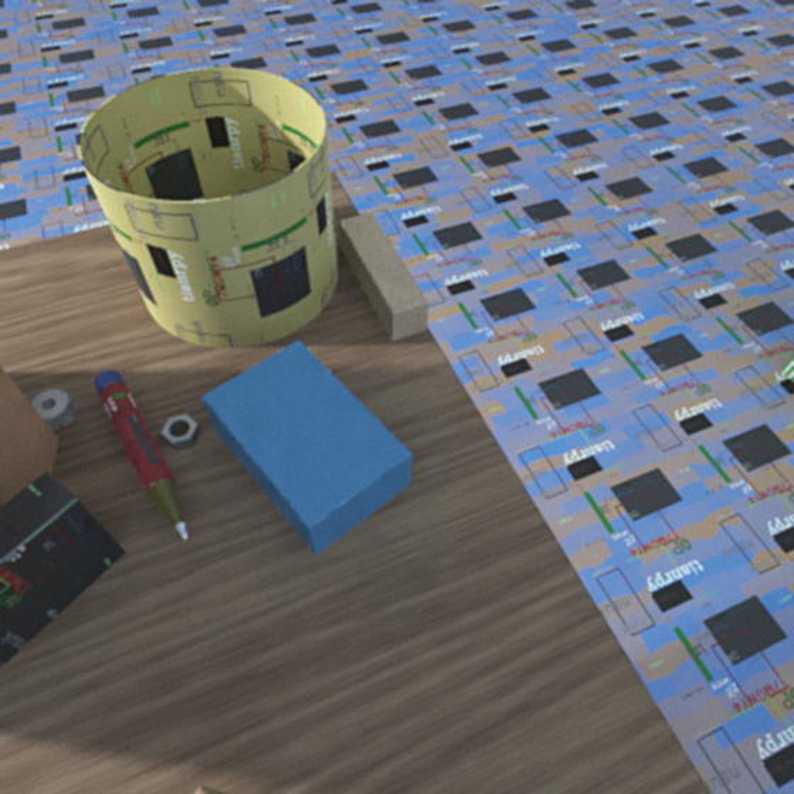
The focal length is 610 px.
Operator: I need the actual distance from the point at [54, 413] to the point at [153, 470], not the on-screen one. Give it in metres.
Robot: approximately 0.071 meters
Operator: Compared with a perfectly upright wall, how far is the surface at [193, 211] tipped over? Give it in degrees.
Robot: approximately 0°
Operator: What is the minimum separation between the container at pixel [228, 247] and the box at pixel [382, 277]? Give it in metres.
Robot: approximately 0.006 meters
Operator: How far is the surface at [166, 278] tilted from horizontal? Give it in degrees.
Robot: approximately 90°
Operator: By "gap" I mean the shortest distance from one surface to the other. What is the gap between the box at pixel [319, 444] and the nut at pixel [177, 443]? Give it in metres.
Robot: approximately 0.008 meters
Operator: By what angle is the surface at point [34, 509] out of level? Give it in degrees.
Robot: approximately 0°
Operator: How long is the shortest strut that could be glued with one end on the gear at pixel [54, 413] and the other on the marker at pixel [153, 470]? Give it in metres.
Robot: approximately 0.014 meters
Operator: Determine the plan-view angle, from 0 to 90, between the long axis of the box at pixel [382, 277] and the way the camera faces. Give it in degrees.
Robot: approximately 24°
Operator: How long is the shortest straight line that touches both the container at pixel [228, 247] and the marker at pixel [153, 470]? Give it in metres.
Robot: approximately 0.041 meters
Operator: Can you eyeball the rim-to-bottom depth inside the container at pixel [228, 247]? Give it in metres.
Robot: approximately 0.101 meters
